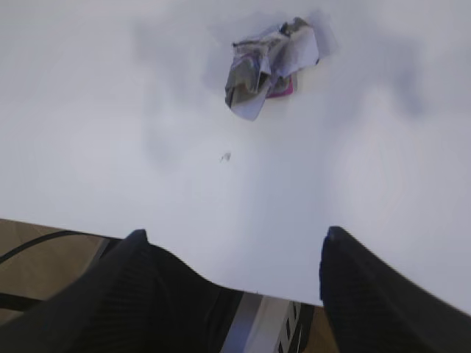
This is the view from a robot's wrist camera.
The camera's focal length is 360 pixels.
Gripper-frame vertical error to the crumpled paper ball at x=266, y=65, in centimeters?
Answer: Up 4 cm.
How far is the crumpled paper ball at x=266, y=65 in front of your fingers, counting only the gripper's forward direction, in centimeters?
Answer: 9 cm.
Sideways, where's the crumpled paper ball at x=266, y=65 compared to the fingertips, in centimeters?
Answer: Right 2 cm.
